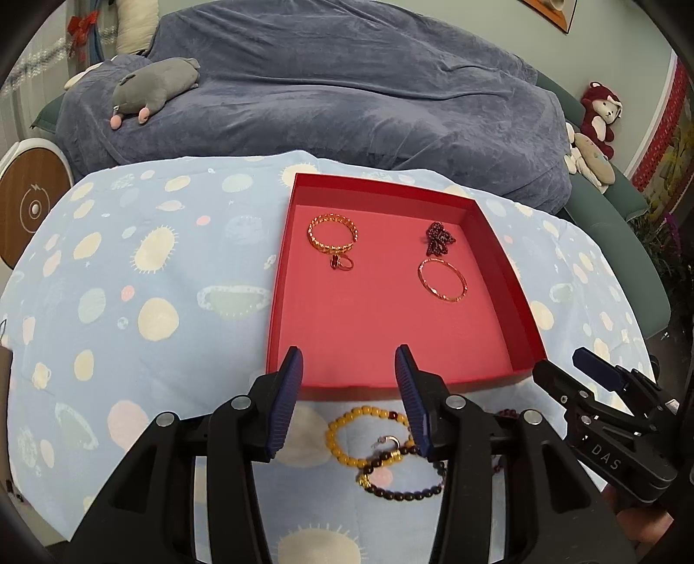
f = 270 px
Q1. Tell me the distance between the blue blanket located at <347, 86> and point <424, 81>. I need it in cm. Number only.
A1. 35.3

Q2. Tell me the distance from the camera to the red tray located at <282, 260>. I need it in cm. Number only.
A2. 21.9

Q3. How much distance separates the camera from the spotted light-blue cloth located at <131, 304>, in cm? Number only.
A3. 20.6

